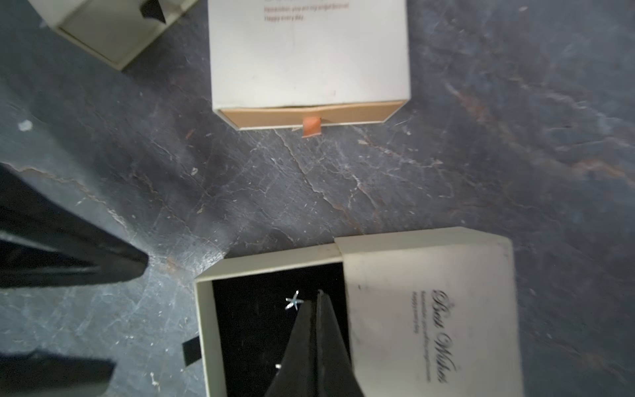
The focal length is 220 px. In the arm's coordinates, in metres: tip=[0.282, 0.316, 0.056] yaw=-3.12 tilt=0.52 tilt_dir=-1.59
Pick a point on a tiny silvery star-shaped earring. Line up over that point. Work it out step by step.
Tiny silvery star-shaped earring: at (292, 301)
Going straight down, the gripper lands at: (312, 297)
Offset right in the picture ≈ -0.011 m
Offset up in the picture ≈ -0.003 m
Picture right, in the arm's axes = (cos(yaw), sin(yaw)) = (cos(-3.12), sin(-3.12)) = (-1.000, -0.022)
Picture up, in the arm's axes = (-sin(yaw), cos(yaw)) = (0.022, -1.000)
Move = offset right × picture right + offset up × picture up = -0.011 × (-1.000, -0.022) + (-0.003) × (0.022, -1.000) = (0.011, 0.003) m
New position = tip + move = (0.282, 0.316) + (0.011, 0.003) = (0.293, 0.319) m
Distance to move = √(0.011² + 0.003²) = 0.011 m
Lined up to begin with (within 0.02 m)? 0.011 < 0.02, so yes
